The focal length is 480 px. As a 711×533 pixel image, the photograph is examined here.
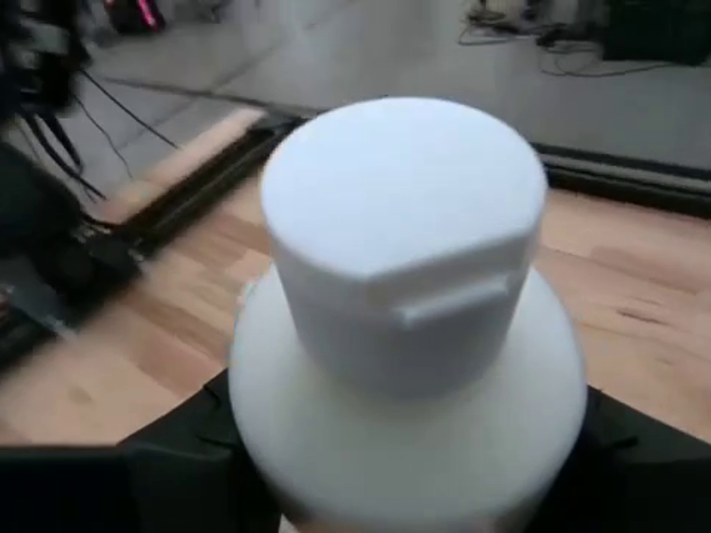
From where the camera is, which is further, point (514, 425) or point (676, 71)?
point (676, 71)

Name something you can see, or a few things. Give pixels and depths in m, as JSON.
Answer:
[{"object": "white cap", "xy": [393, 222], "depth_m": 0.041}]

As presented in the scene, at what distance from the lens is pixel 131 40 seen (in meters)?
4.254

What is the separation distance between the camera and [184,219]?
59.6 centimetres

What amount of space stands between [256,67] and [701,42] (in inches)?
101.97

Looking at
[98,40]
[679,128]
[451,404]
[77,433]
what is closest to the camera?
[451,404]

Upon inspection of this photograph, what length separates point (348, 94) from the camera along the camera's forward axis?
111.28 inches

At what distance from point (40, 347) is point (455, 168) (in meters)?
0.556

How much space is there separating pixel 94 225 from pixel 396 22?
3.523m

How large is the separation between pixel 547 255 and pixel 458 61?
2786mm

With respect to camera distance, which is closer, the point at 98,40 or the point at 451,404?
the point at 451,404

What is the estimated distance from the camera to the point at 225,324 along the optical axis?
1.517ft

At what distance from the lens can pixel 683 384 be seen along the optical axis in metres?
0.352

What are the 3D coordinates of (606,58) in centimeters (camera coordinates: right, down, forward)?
(136.6, -113.5, 264.0)

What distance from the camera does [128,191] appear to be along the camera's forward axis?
67.6cm

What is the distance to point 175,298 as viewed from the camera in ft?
1.646

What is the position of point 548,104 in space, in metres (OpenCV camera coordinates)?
(0.954, -0.803, 2.394)

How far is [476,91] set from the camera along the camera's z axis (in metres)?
2.614
